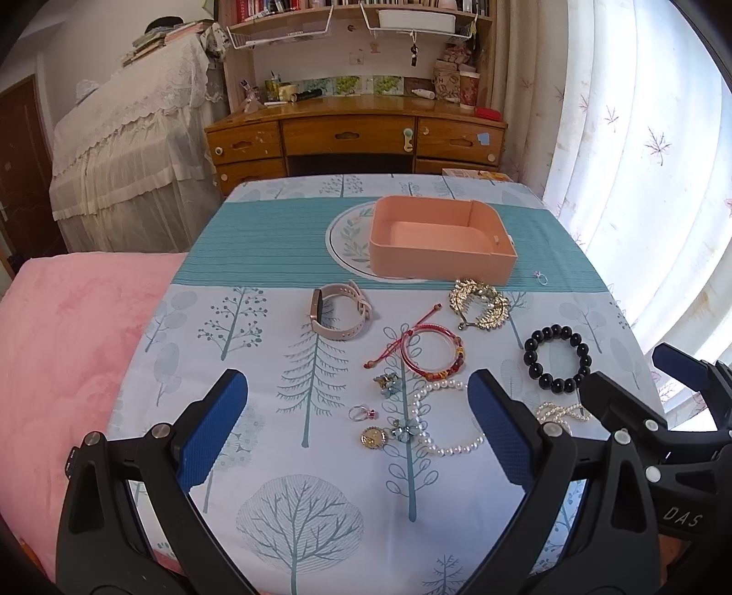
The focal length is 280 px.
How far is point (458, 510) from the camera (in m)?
0.15
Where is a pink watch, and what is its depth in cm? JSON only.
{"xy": [331, 290], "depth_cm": 30.6}
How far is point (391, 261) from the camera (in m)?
0.31
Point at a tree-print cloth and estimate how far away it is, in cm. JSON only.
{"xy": [316, 513], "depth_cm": 15.8}
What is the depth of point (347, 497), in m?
0.17
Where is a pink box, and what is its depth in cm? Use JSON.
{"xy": [420, 238], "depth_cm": 38.3}
